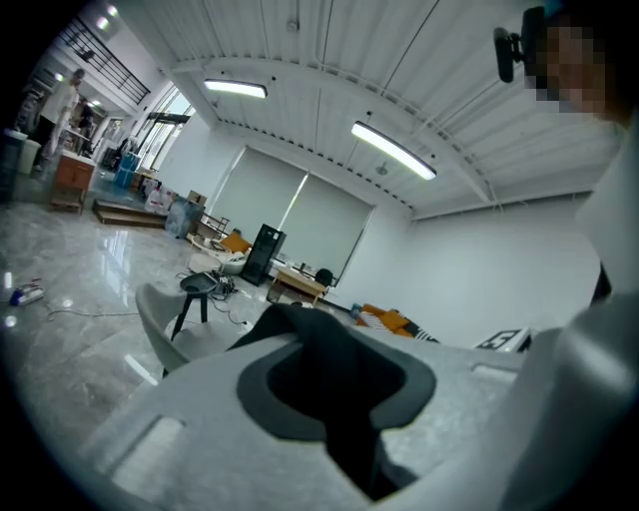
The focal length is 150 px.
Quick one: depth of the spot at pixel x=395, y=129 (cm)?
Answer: Approximately 153.4 cm.
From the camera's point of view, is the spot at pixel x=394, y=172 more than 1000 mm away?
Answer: Yes.
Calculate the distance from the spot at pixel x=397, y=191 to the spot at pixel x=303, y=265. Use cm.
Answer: Approximately 268.2 cm.
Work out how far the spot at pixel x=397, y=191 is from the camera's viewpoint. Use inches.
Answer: Approximately 117.1 in.
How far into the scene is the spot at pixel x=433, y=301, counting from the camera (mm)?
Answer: Approximately 2058 mm.
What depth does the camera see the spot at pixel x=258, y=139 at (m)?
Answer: Approximately 2.819 m.
